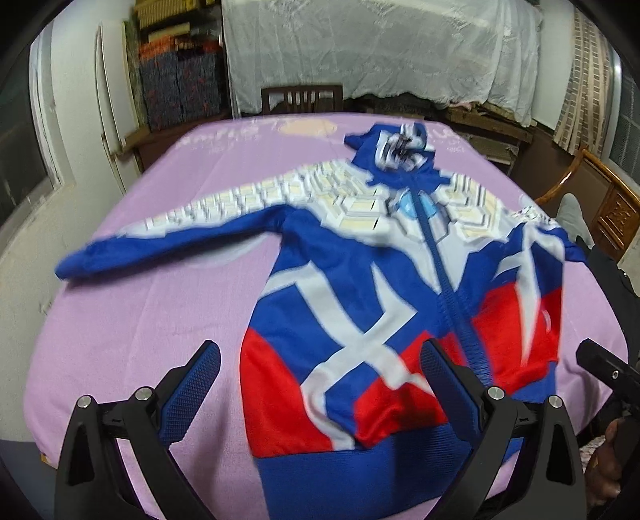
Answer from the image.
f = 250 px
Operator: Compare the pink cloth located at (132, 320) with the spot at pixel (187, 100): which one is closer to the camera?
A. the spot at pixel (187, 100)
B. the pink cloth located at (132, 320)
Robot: B. the pink cloth located at (132, 320)
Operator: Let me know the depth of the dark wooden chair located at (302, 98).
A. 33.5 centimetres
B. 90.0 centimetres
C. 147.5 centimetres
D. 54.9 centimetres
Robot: B. 90.0 centimetres
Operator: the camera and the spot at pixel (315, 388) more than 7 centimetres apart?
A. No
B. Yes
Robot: B. Yes
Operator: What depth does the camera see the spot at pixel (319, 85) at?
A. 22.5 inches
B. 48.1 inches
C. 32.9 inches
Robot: C. 32.9 inches
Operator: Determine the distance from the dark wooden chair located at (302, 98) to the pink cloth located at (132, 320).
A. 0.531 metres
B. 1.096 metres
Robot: B. 1.096 metres
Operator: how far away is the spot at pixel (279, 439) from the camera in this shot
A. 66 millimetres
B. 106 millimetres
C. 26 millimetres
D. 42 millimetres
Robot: B. 106 millimetres
